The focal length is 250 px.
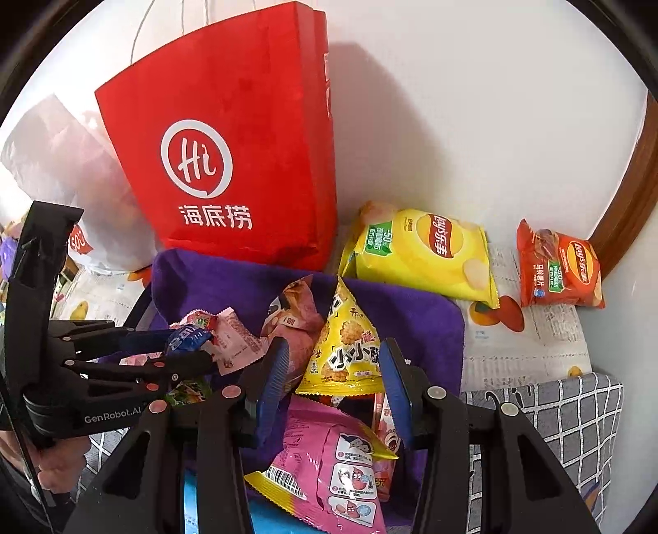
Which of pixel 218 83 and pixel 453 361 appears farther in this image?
pixel 453 361

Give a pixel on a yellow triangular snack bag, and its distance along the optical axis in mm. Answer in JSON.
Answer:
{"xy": [345, 353], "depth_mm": 163}

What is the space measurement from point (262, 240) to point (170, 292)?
0.449ft

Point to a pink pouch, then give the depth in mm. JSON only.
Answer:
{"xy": [341, 472], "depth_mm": 112}

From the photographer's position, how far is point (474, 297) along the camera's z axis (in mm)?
246

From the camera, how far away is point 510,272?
29.6 centimetres

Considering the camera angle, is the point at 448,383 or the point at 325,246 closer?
the point at 448,383

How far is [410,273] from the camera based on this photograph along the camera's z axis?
0.250 m

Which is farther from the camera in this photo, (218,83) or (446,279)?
(446,279)

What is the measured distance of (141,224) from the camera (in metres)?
0.271

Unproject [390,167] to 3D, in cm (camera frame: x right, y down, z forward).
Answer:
(6.9, -13.8, 28.4)

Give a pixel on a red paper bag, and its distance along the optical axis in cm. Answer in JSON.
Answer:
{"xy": [230, 156], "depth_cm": 17.6}

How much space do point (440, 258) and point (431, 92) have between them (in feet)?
0.607

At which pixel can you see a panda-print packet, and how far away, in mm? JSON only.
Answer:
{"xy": [292, 321], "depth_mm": 191}

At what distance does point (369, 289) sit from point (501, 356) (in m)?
0.163

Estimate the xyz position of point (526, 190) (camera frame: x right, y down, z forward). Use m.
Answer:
(0.262, -0.122, 0.256)

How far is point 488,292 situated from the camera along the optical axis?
24.7 cm

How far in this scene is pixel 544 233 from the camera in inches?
10.27

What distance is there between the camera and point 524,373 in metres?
0.201

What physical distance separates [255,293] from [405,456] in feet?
0.707

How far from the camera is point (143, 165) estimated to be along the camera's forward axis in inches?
7.35
